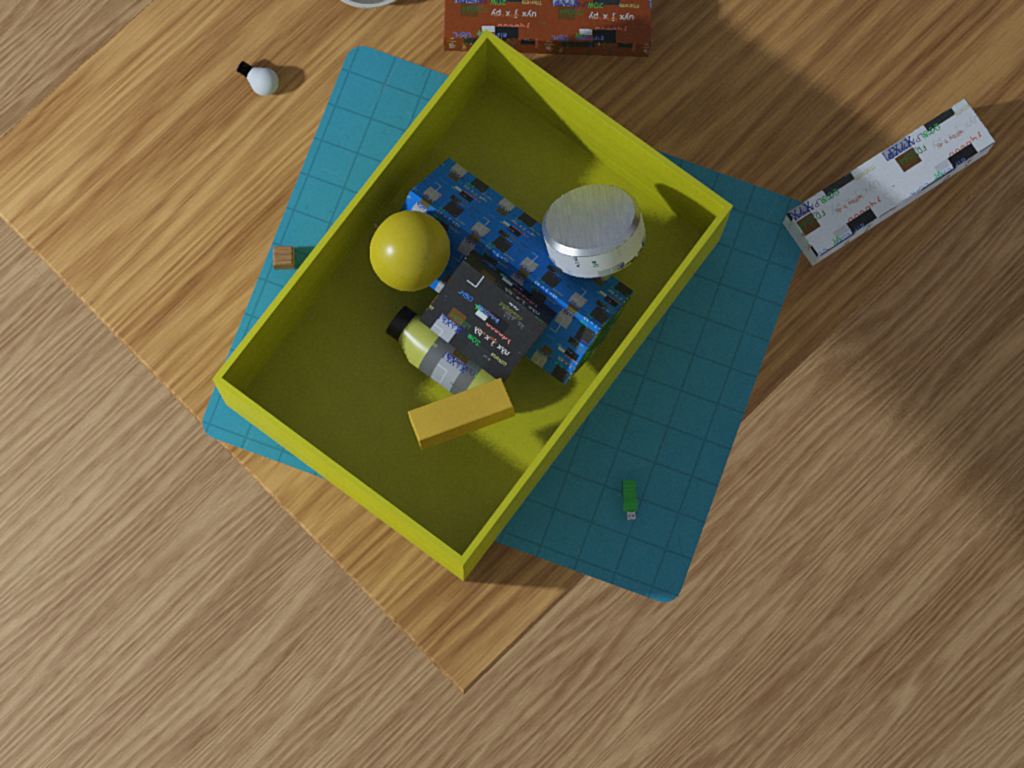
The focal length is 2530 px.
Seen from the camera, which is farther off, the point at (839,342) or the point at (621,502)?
the point at (839,342)
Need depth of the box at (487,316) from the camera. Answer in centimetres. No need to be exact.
212 centimeters
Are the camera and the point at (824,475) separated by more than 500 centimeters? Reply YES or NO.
NO
